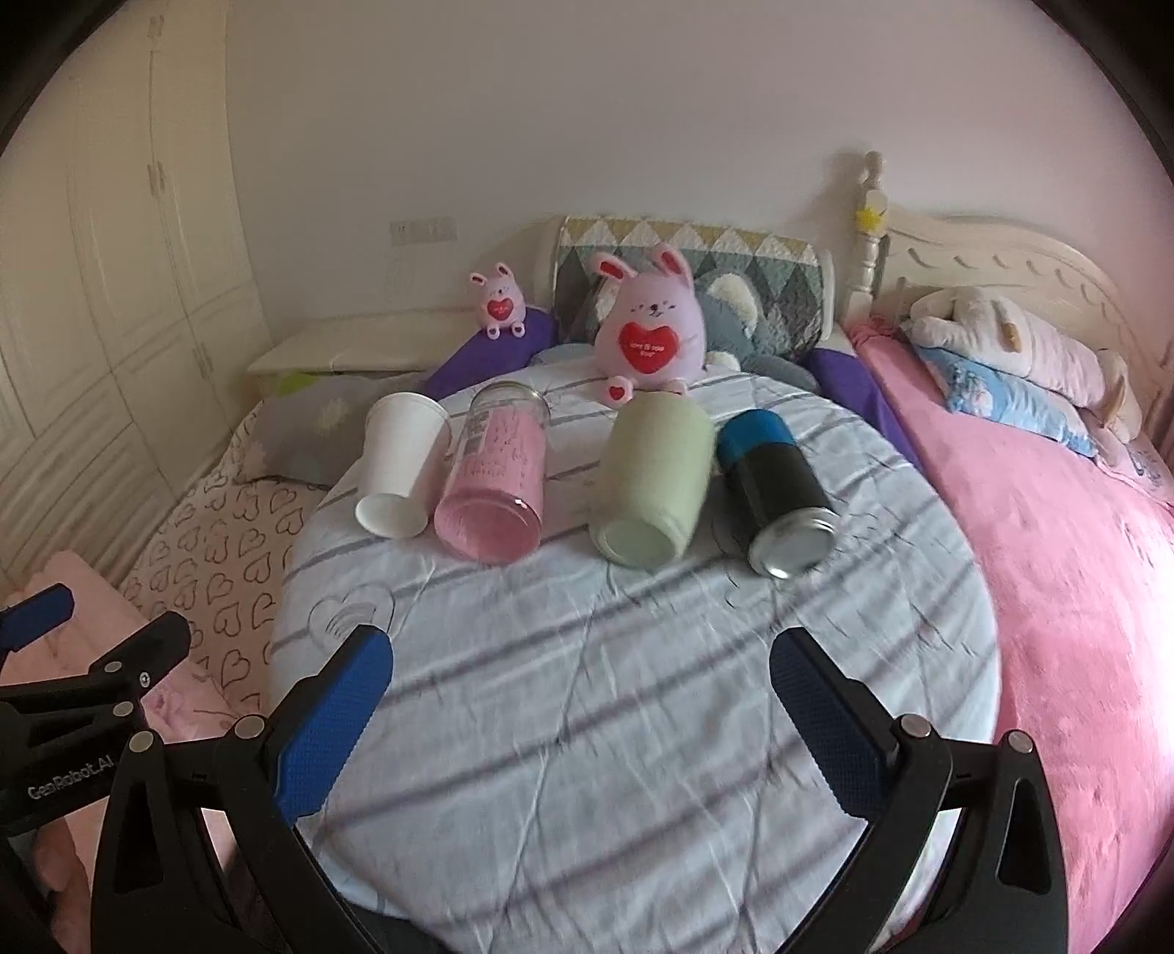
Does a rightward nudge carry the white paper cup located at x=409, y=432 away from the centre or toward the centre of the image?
Toward the centre
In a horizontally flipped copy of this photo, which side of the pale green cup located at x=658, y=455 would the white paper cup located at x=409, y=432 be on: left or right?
Right
